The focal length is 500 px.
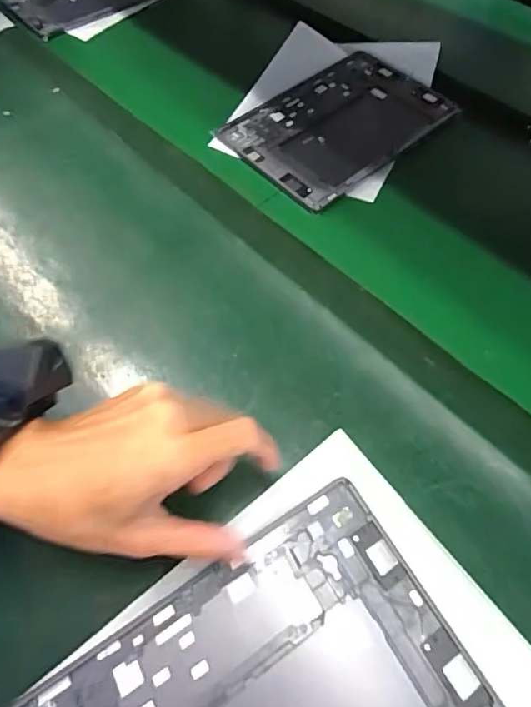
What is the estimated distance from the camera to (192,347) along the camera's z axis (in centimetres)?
42.5

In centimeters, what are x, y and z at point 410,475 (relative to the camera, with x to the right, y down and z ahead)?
(10.5, 8.3, 37.4)

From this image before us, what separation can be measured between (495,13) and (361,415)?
761 mm

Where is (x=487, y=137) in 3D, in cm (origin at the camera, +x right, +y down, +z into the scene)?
(26.3, -25.8, 54.6)

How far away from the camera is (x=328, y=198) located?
49.8 centimetres

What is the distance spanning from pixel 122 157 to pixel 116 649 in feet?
1.491

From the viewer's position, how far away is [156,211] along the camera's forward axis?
1.632 ft

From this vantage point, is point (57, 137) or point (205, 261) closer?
point (205, 261)

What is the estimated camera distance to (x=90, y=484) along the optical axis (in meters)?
0.273

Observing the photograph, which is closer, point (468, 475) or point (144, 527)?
point (144, 527)

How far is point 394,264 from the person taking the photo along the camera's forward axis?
1.528 feet

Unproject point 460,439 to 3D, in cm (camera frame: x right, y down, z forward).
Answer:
(14.4, 5.8, 37.7)

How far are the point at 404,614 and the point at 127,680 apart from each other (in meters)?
0.170

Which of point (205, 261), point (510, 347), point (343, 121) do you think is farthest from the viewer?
point (343, 121)

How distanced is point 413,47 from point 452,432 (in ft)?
1.649

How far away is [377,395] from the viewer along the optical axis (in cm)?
39.5

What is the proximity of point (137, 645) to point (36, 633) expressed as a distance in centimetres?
7.3

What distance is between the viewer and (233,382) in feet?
1.346

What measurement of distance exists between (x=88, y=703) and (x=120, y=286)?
11.79 inches

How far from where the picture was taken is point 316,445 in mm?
383

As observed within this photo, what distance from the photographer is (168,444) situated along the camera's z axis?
0.271m

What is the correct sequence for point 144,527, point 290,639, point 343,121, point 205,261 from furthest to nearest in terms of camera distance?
point 343,121 → point 205,261 → point 290,639 → point 144,527
